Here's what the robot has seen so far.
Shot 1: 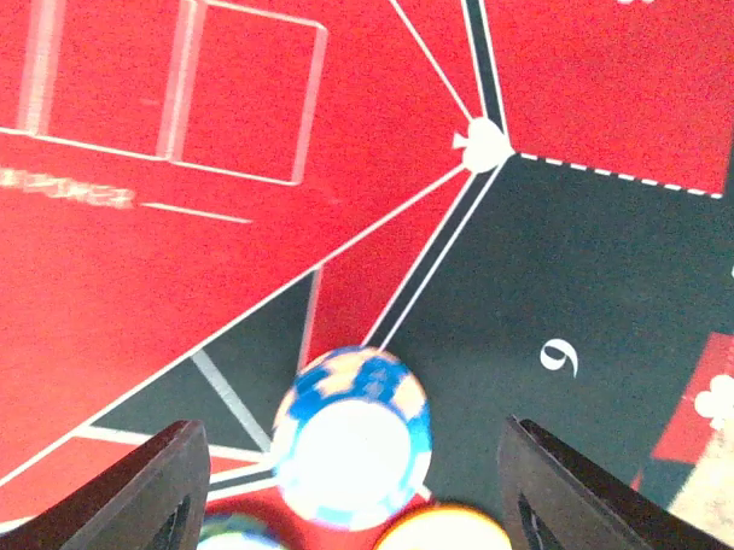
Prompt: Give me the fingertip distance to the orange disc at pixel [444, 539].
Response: My estimate: 6.8 cm.

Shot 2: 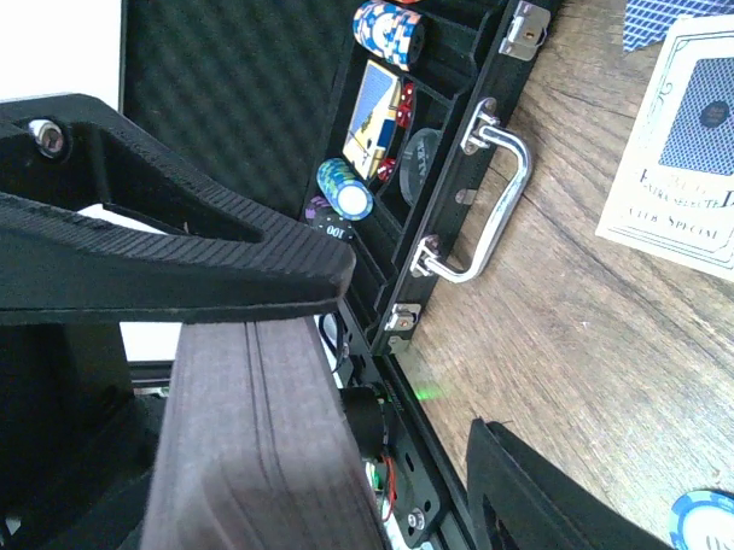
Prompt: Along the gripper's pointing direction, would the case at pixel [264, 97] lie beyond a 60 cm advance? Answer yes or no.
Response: no

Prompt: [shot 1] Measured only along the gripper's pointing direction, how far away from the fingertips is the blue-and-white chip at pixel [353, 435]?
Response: 1.9 cm or so.

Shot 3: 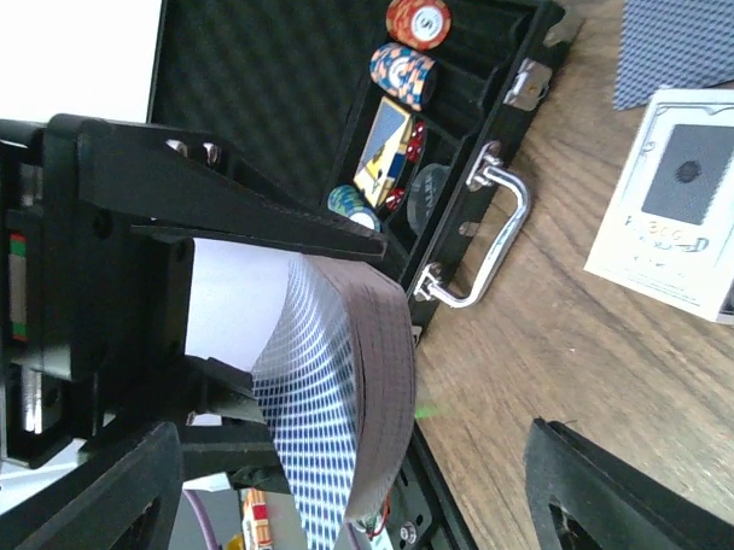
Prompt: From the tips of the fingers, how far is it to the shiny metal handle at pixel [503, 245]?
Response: About 24.8 cm straight-line.

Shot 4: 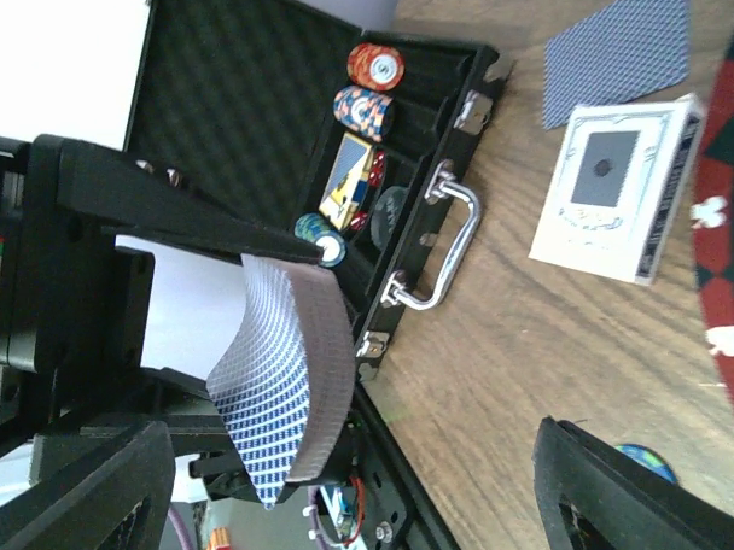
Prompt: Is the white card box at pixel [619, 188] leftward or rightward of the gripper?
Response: My answer: right.

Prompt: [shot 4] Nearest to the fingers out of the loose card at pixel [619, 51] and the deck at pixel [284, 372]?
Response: Should be the deck.

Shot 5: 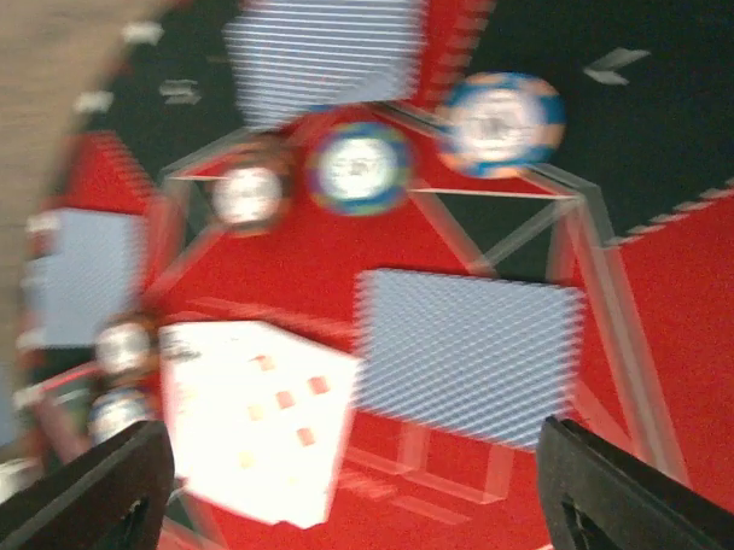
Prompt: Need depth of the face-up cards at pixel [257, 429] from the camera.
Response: It's 23.8 cm away.

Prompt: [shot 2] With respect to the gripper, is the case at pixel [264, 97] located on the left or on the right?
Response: That's left.

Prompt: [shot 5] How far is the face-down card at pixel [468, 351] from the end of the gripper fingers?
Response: About 10.6 cm.

